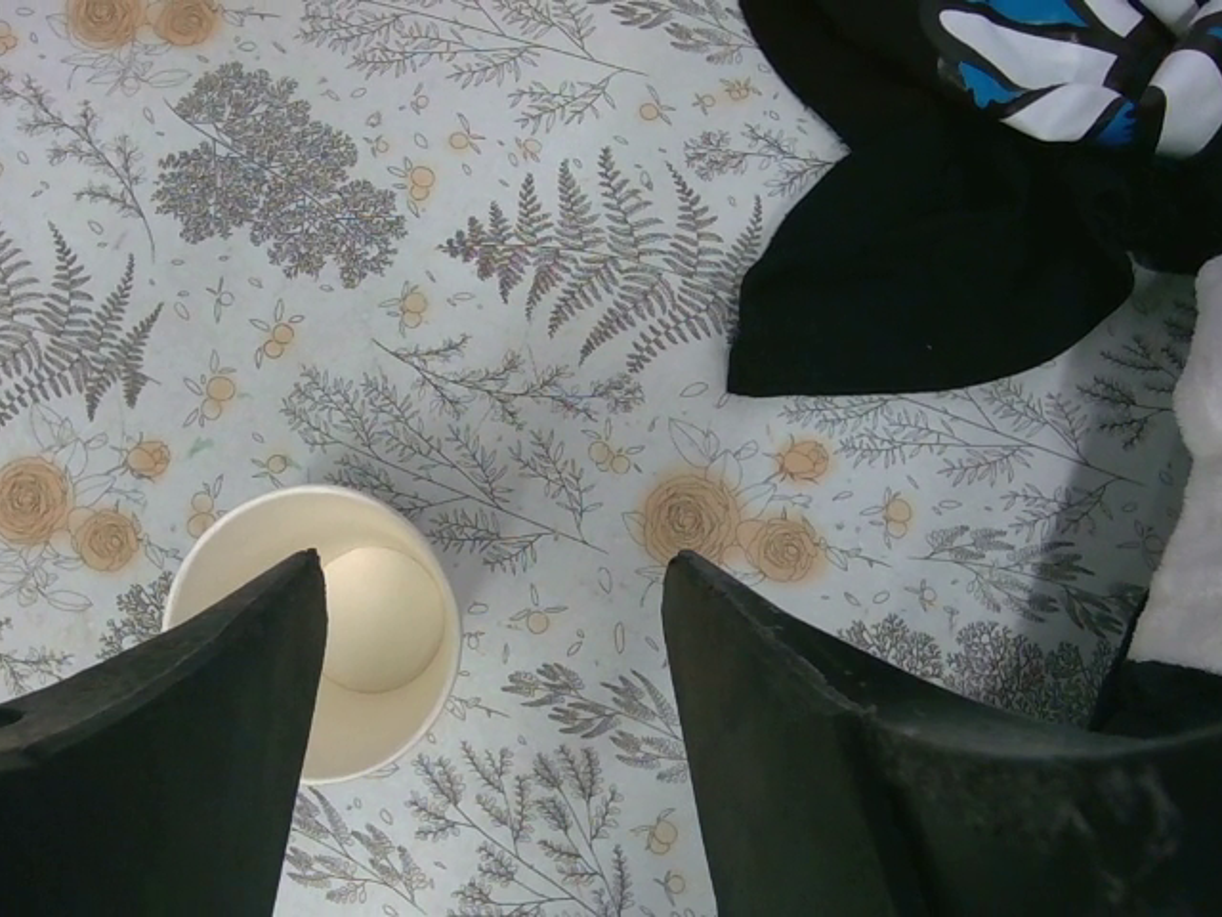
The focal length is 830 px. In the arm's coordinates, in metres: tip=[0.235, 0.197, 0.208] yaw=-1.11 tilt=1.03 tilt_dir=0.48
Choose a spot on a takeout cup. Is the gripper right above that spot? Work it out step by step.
Takeout cup: at (228, 553)
Going straight down, the gripper lands at: (521, 586)
Gap right in the image ≈ -0.089 m
Gap up in the image ≈ 0.010 m
Image right, in the arm's axes = (cos(yaw), sin(yaw)) = (cos(-1.11), sin(-1.11)) = (0.445, -0.896)
Image up, in the arm's axes = (-sin(yaw), cos(yaw)) = (0.896, 0.445)
Move = gap right × image right + gap up × image up = -0.089 × (0.445, -0.896) + 0.010 × (0.896, 0.445) = (-0.031, 0.084) m
New position = tip + move = (0.235, 0.197) + (-0.031, 0.084) = (0.204, 0.281) m
Distance to move = √((-0.031)² + 0.084²) = 0.090 m
Lined up (within 0.02 m)? 0.090 ≥ 0.02, so no
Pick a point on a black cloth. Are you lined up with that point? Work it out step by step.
Black cloth: at (942, 268)
Going straight down, the gripper lands at: (521, 586)
Gap right in the image ≈ 0.181 m
Gap up in the image ≈ 0.131 m
Image right, in the arm's axes = (cos(yaw), sin(yaw)) = (cos(-1.11), sin(-1.11)) = (0.445, -0.896)
Image up, in the arm's axes = (-sin(yaw), cos(yaw)) = (0.896, 0.445)
Move = gap right × image right + gap up × image up = 0.181 × (0.445, -0.896) + 0.131 × (0.896, 0.445) = (0.198, -0.104) m
New position = tip + move = (0.235, 0.197) + (0.198, -0.104) = (0.433, 0.093) m
Distance to move = √(0.198² + (-0.104)²) = 0.224 m
Lined up (within 0.02 m)? 0.224 ≥ 0.02, so no
